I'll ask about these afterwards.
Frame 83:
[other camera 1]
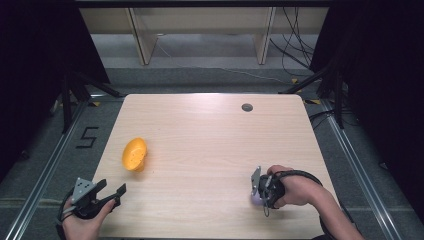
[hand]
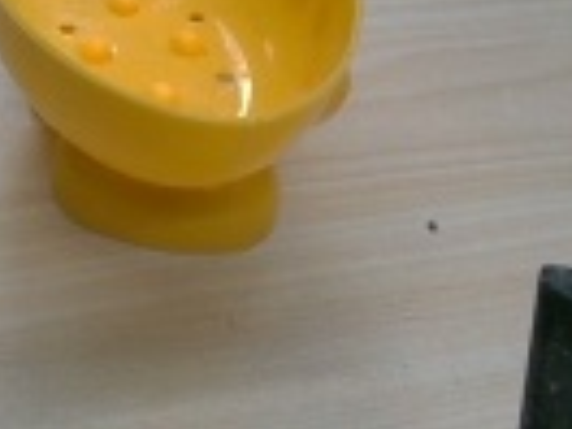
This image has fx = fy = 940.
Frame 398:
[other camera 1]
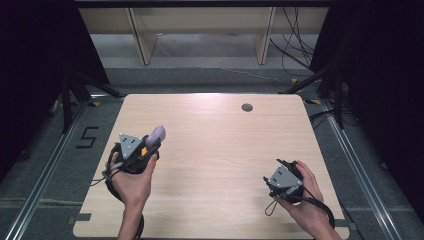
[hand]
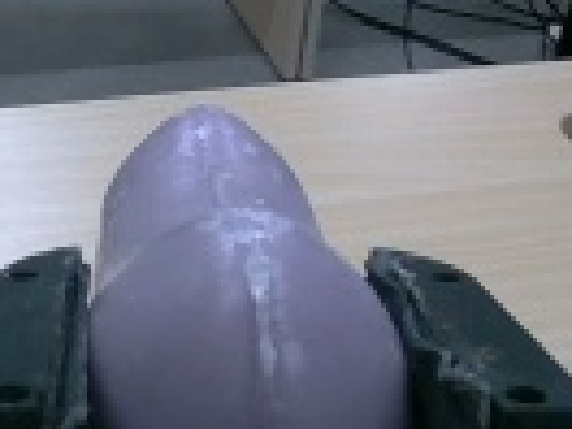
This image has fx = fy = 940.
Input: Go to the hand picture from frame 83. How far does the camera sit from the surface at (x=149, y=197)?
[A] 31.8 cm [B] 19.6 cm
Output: B
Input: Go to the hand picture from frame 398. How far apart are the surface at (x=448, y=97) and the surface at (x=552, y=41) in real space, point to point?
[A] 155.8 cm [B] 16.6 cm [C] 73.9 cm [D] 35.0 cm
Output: A
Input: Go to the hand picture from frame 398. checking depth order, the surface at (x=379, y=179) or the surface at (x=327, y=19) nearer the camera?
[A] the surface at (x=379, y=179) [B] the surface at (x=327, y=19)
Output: A
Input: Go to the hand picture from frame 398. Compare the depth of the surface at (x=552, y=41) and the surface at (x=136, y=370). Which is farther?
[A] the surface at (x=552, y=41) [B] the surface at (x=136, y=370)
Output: A
